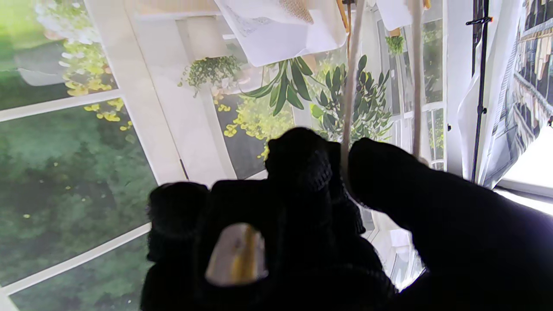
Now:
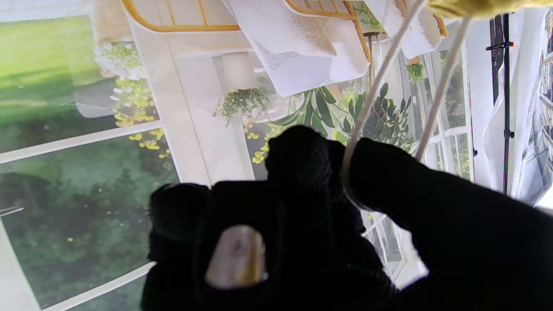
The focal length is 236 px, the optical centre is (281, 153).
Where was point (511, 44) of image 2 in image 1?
[490, 19]
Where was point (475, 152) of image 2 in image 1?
[449, 127]
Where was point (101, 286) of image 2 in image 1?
[66, 262]
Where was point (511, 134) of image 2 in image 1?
[484, 111]
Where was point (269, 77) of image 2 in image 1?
[240, 45]
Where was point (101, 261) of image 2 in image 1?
[63, 237]
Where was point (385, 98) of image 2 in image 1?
[363, 71]
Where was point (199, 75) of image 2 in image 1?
[162, 40]
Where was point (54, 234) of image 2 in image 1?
[7, 210]
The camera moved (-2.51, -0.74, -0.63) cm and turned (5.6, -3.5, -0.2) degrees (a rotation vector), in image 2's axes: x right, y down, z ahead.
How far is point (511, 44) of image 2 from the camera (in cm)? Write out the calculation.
In image 1: (490, 19)
Lens distortion: small
Without the rotation = (490, 19) rotated by (-5.6, 3.5, 0.2) degrees = (506, 42)
Disparity in x = 506 - 511 = -5 px, too small to triangulate
Depth by eye ≈ 90.6 cm
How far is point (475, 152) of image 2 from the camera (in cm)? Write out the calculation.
In image 1: (449, 127)
Lens distortion: small
Without the rotation = (449, 127) rotated by (-5.6, 3.5, 0.2) degrees = (471, 150)
Disparity in x = 471 - 475 = -4 px, too small to triangulate
Depth by eye ≈ 103.6 cm
